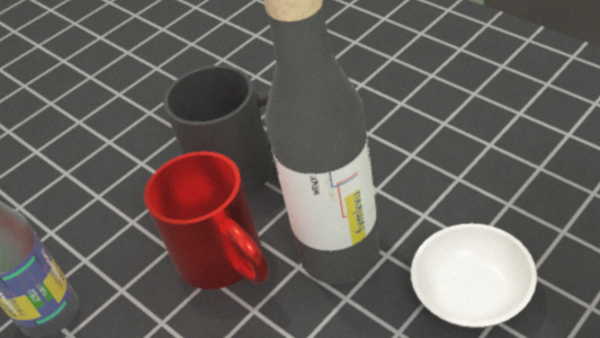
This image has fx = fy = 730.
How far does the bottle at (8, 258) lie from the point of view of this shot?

About 18.4 inches.

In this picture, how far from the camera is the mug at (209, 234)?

About 19.2 inches.

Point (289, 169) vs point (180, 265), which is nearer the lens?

Point (289, 169).

